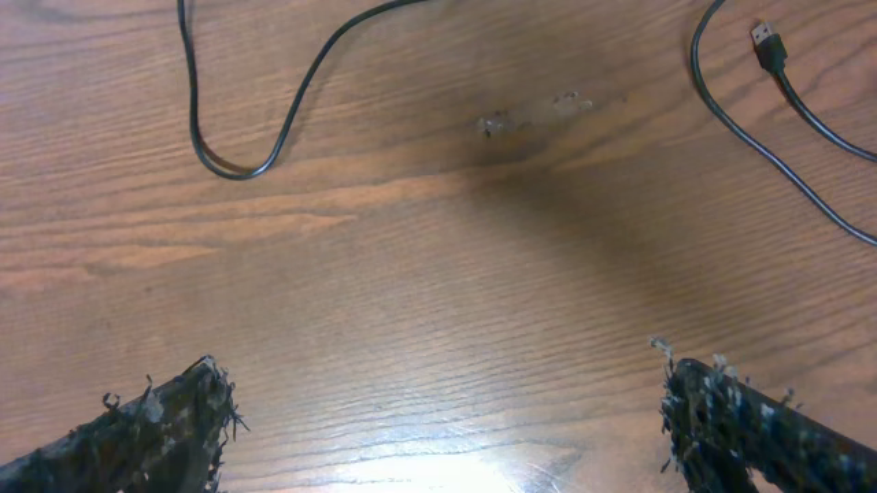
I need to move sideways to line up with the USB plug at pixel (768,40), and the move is 0.224 m right.
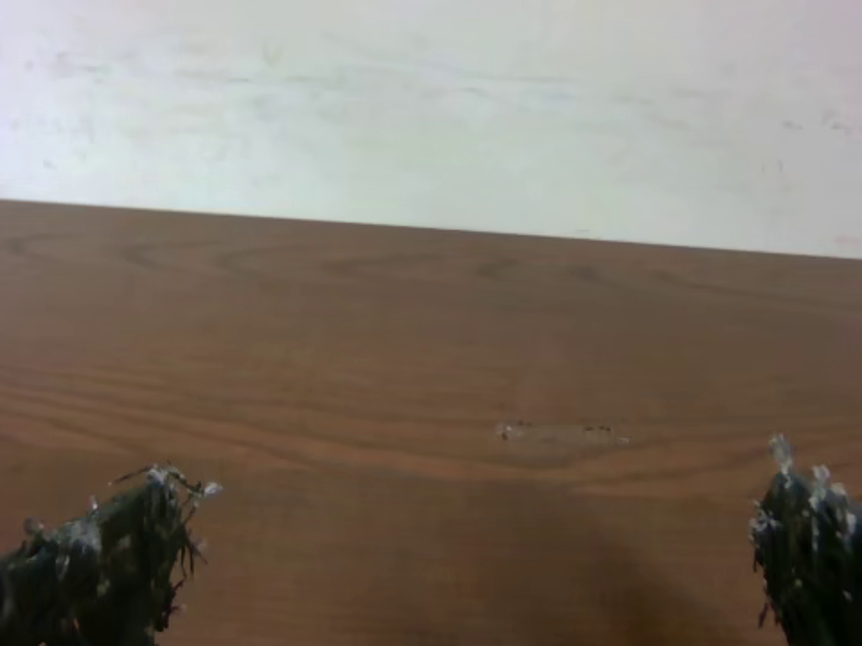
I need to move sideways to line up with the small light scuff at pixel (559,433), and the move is 0.063 m right.
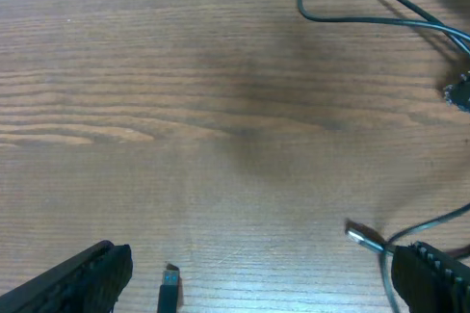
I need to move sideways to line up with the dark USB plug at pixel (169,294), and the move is 0.077 m left.
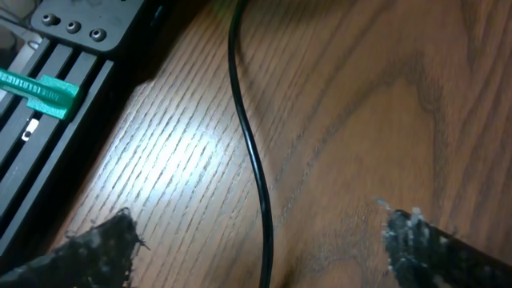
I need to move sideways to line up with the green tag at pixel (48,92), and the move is 0.119 m left.
